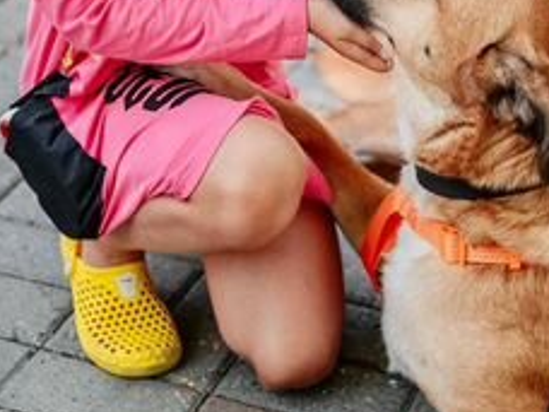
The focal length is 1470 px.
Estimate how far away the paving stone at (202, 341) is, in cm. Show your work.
Edge pixels: (201, 275), (197, 391)
Physical span ≈ 26.4 cm
Apparent span = sqrt((201 - 197)^2 + (391 - 275)^2) = 116 px
Depth = focal length * physical span / apparent span = 1470 * 26.4 / 116 = 334.6 cm
